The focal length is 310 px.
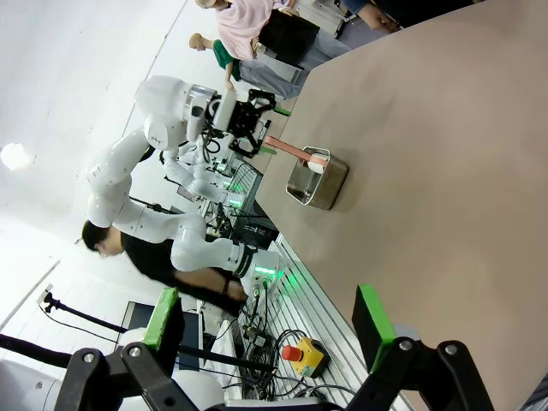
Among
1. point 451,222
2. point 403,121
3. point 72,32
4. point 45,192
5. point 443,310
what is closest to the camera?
point 443,310

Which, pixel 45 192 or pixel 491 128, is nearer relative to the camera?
pixel 491 128

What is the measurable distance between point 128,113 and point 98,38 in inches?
46.36

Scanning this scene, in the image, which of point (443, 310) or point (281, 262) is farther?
point (281, 262)

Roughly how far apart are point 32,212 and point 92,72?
216.0 cm

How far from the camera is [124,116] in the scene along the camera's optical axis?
11.949 feet

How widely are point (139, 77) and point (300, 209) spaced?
3742 millimetres

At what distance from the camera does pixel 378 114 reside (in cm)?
59.7

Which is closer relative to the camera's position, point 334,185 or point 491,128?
point 491,128

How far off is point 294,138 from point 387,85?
0.496 metres

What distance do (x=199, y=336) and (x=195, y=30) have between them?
3828 millimetres

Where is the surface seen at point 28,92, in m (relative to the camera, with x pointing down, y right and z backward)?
(-1.619, -3.390, -3.085)

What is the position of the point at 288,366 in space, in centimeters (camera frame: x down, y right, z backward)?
(45.7, 4.0, -83.2)

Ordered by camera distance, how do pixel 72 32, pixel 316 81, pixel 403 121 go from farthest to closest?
1. pixel 72 32
2. pixel 316 81
3. pixel 403 121

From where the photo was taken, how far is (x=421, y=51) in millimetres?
510

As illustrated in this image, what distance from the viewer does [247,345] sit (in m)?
1.101

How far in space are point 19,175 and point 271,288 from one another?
432.3cm

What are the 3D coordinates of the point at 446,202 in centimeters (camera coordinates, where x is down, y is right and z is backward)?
(-1.0, 22.4, -36.2)

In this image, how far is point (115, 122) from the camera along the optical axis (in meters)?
3.629

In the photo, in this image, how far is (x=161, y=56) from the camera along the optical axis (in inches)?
139.81

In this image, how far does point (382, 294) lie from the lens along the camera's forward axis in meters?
0.415

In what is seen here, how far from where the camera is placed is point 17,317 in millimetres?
1913

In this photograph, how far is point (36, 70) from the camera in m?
3.037
